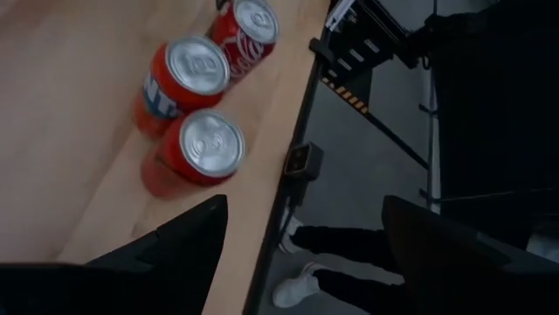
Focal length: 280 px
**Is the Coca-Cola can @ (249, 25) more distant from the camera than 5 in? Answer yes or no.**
yes

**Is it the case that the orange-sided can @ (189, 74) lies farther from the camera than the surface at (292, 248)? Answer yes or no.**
no

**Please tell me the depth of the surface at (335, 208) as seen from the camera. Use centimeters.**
162.7 cm

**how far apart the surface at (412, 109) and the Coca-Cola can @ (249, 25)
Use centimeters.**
254.3 cm

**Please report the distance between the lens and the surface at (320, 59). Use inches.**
20.5 in

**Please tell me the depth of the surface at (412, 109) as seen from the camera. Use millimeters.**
2497 mm

